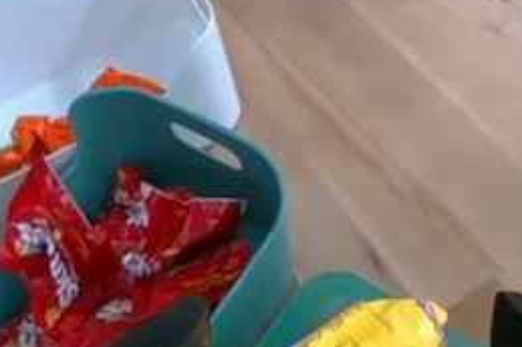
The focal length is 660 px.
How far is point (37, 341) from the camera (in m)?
0.328
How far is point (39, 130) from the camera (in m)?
0.415
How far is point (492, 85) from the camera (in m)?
0.388
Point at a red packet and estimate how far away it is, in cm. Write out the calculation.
Position in the image: (51, 247)
Edge pixels: (13, 201), (79, 295)
Span in the image = √((79 − 13)² + (295 − 201)²) = 115 px
Real span ≈ 5.8 cm
Depth = focal length × real span / span in the image = 660 × 5.8 / 115 = 33.3 cm
